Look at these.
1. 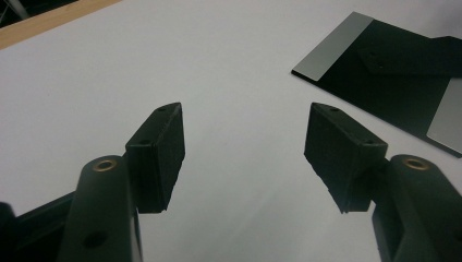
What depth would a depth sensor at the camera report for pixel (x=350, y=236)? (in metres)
0.154 m from the camera.
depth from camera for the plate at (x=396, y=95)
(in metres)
The plate at (x=396, y=95) sits about 0.226 m away.
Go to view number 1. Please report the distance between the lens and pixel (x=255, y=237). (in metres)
The depth is 0.153 m.
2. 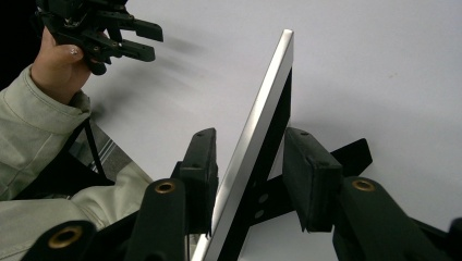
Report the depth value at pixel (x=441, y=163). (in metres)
Close to 0.207 m.
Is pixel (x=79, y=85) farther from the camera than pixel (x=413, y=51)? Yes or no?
Yes.
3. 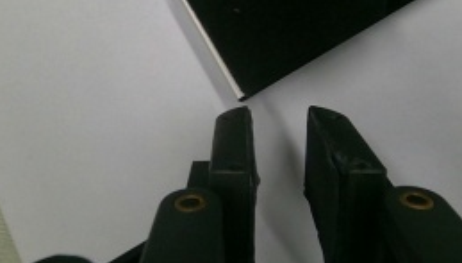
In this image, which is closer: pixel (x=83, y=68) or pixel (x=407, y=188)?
Should be pixel (x=407, y=188).
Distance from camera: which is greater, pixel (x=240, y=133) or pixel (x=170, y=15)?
That would be pixel (x=170, y=15).
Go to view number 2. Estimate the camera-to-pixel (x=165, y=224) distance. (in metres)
Pixel (x=165, y=224) sits about 0.055 m away.
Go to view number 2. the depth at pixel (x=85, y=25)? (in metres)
Its depth is about 0.307 m.
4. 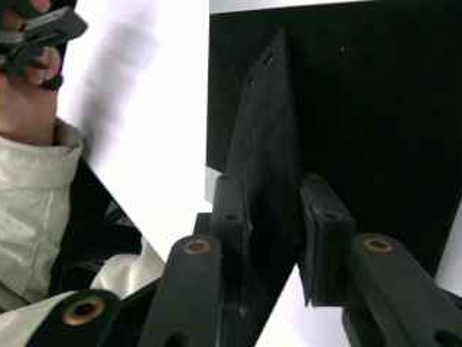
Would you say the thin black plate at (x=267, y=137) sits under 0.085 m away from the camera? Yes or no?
No.
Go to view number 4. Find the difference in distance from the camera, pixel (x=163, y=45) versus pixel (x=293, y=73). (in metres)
I'd say 0.130 m.
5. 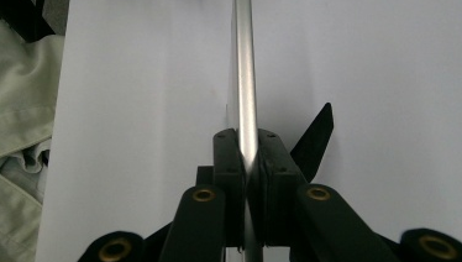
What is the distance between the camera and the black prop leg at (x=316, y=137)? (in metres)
Close to 0.244 m.
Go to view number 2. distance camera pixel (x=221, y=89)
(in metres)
Its depth is about 0.347 m.
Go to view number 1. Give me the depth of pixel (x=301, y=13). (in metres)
Somewhere near 0.323 m.
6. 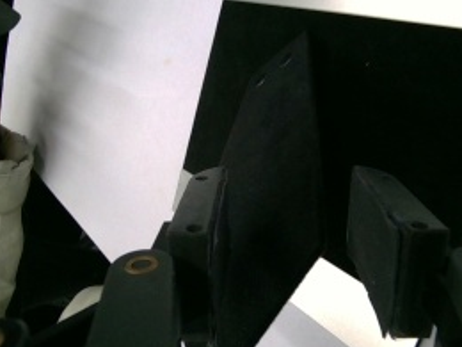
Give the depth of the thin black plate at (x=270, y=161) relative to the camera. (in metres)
The camera is 0.121 m from the thin black plate at (x=270, y=161).
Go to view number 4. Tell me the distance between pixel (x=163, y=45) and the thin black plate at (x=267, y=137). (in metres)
0.224 m
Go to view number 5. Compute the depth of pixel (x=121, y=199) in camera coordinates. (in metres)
The camera is 0.244 m from pixel (x=121, y=199).
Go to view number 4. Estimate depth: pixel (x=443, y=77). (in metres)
About 0.100 m.
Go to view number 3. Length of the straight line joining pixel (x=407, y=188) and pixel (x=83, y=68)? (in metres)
About 0.108 m apart.
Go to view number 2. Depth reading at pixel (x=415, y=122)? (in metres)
Approximately 0.226 m.
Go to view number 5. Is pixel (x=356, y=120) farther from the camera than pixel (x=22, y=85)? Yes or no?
No.
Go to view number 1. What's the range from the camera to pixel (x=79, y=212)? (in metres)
0.057 m, roughly.
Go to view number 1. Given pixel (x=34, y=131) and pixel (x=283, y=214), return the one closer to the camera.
It's pixel (x=283, y=214).
